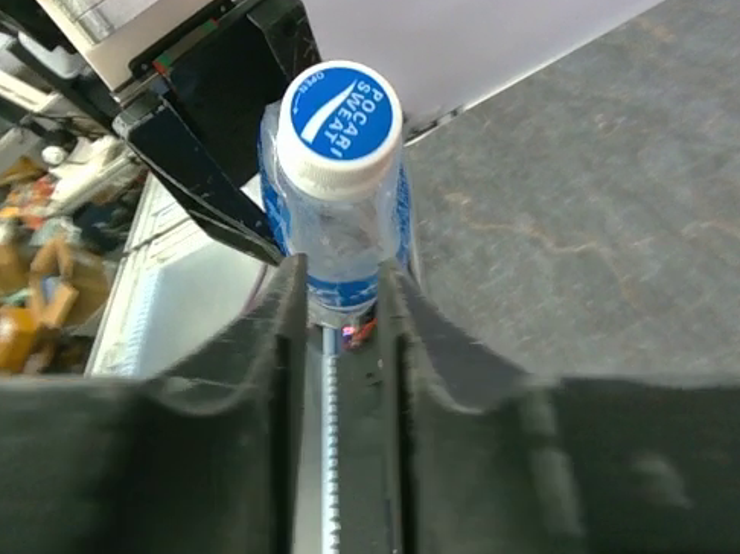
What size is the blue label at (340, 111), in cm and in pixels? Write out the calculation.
Physical span ≈ 2.5 cm
Endpoints: (307, 78), (378, 149)
Span in the image = √((378 - 307)² + (149 - 78)²) = 100 px
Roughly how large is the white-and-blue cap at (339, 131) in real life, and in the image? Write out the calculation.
Physical span ≈ 3.4 cm
Endpoints: (330, 200), (349, 62)
Span in the image = √((349 - 330)² + (200 - 62)²) = 139 px
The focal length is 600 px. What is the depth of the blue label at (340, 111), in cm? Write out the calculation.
Depth = focal length × physical span / span in the image = 600 × 2.5 / 100 = 15.0 cm
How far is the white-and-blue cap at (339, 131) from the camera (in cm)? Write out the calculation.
Depth = focal length × physical span / span in the image = 600 × 3.4 / 139 = 14.7 cm
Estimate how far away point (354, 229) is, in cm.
17.0
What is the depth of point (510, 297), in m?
0.554
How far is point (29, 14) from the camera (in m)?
0.287
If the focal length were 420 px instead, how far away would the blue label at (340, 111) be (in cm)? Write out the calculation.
Depth = focal length × physical span / span in the image = 420 × 2.5 / 100 = 10.5 cm
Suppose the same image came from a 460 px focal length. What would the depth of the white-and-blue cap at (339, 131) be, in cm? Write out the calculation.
Depth = focal length × physical span / span in the image = 460 × 3.4 / 139 = 11.3 cm
